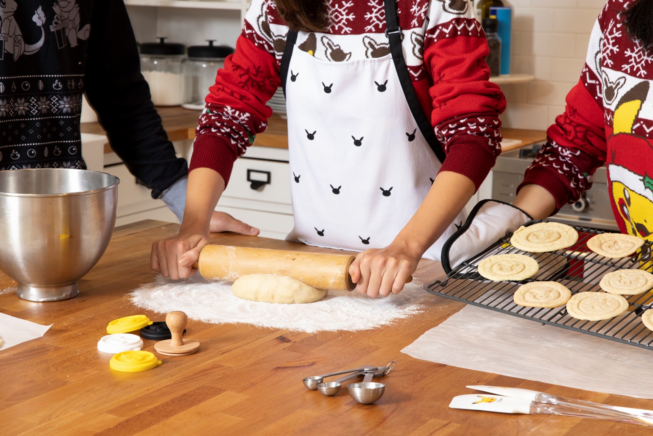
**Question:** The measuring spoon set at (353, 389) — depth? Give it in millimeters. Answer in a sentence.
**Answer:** Looking through the camera, the measuring spoon set at (353, 389) is about 1386 mm away.

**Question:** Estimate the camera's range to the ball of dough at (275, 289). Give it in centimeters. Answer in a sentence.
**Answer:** The camera sees the ball of dough at (275, 289) at a depth of 173.2 cm.

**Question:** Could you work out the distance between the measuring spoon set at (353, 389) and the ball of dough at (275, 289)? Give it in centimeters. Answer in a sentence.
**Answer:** Measured point to point, the measuring spoon set at (353, 389) and the ball of dough at (275, 289) are 38.4 cm apart.

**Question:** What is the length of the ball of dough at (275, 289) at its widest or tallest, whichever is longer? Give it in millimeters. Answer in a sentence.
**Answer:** The physical length of the ball of dough at (275, 289) comes to roughly 167 mm.

